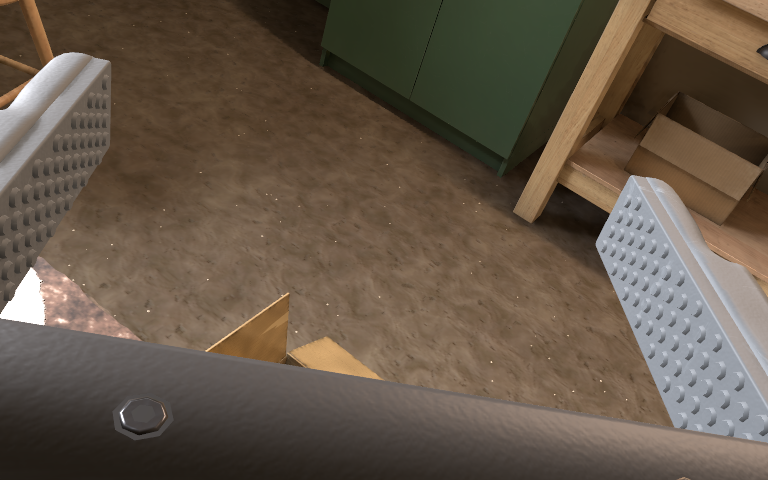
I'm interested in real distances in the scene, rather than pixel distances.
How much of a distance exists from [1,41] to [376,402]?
2.446 meters

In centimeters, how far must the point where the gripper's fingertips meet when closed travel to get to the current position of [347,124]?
218.7

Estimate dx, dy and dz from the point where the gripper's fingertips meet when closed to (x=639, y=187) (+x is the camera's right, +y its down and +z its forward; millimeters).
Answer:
(57, 6, -2)

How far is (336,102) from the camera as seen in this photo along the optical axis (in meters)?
2.391

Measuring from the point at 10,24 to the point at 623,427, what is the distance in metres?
2.552

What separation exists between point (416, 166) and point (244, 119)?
21.97 inches

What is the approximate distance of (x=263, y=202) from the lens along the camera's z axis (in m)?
1.895

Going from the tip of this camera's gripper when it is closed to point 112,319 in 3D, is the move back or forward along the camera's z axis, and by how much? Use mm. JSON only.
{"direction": "forward", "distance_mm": 447}

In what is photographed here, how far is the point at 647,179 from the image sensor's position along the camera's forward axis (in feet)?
0.502

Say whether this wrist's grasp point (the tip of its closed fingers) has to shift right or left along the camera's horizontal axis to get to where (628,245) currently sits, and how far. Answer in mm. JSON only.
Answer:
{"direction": "right", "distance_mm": 54}

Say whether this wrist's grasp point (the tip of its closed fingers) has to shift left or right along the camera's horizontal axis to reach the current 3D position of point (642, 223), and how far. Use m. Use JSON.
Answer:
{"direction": "right", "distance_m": 0.056}

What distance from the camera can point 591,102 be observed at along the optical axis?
189.0 cm

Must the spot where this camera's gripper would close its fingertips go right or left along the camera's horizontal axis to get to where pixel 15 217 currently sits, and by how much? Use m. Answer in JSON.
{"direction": "left", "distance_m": 0.052}

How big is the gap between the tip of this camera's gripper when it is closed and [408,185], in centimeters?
199.4

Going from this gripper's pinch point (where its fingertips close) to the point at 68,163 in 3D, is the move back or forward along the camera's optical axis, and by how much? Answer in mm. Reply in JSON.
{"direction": "back", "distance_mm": 30}

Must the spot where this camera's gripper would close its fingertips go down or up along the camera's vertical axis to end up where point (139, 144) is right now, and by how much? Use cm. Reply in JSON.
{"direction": "up", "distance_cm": 24.8}

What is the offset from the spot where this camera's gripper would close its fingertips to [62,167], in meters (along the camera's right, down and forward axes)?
(-0.053, 0.005, -0.033)

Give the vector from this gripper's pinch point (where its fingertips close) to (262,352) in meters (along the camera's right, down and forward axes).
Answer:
(-0.206, 0.210, 1.043)

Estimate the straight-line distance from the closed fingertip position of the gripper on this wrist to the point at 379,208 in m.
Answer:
1.864

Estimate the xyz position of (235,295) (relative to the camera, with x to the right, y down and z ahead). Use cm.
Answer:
(-34.5, 12.9, 162.1)
